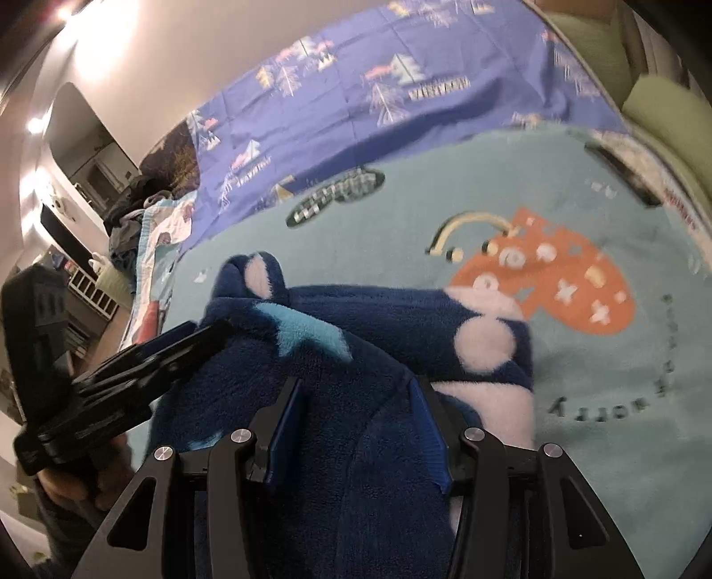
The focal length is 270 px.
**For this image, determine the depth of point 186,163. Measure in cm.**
Depth: 96.3 cm.

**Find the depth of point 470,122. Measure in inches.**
About 18.4 in.

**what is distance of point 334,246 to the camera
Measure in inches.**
It's 10.9 in away.

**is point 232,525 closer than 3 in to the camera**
Yes

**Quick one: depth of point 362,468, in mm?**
It's 94 mm away.

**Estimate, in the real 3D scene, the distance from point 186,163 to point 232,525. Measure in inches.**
Close to 55.7 in.

